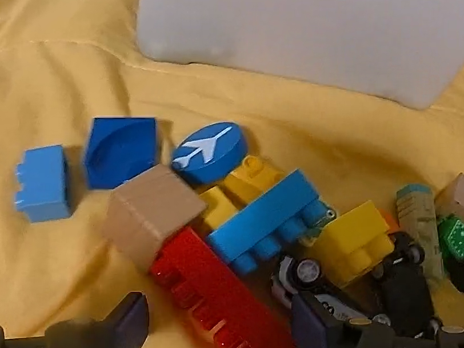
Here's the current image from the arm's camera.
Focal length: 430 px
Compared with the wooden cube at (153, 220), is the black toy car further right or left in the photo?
right
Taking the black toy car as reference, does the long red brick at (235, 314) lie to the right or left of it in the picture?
left
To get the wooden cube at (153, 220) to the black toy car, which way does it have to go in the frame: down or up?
down
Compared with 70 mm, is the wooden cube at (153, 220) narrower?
yes
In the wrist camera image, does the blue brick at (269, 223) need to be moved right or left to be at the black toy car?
right
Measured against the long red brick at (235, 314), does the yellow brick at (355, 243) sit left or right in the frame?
right
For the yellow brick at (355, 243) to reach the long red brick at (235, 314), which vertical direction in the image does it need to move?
down
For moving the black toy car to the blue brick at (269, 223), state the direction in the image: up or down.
up
